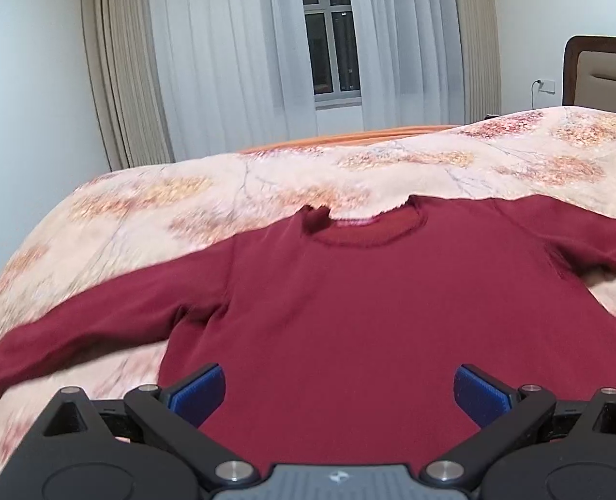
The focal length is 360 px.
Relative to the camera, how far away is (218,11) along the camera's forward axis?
2173mm

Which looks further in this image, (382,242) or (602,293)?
(382,242)

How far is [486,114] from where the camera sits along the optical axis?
2.592m

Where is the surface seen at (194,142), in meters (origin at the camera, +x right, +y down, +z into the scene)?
(-0.878, -0.830, 2.591)

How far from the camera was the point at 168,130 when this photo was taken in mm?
2530

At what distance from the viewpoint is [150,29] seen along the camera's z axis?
2150 millimetres

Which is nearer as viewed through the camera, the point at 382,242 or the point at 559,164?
the point at 382,242

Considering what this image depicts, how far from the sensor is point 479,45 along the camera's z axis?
234.0 centimetres

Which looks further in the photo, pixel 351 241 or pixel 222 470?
pixel 351 241

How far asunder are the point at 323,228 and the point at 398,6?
2.664 m

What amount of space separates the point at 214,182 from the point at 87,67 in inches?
97.87

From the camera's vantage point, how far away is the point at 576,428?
60mm

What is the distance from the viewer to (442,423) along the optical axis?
0.182 m

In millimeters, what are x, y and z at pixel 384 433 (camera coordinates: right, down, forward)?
(43, 105, 184)

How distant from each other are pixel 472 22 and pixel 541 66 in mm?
733

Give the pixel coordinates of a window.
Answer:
[332, 56]

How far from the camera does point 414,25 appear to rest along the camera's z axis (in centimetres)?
231.5

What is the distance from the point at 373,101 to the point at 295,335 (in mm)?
2642

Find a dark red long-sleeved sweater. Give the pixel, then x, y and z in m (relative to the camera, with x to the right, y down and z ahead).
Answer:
(361,312), at (0.045, 0.053, 0.299)
